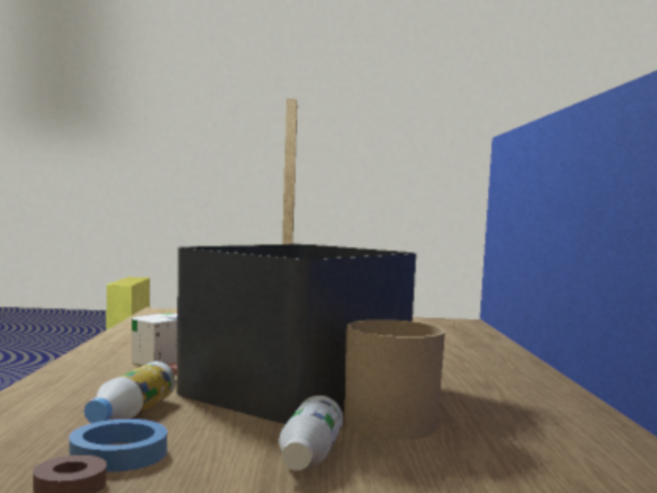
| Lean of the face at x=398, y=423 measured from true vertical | 2 deg |
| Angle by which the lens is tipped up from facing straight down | 87 deg |
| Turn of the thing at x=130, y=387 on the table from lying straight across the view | 77 deg |
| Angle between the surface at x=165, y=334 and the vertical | 0 deg |
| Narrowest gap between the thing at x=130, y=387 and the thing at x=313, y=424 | 8 inches |
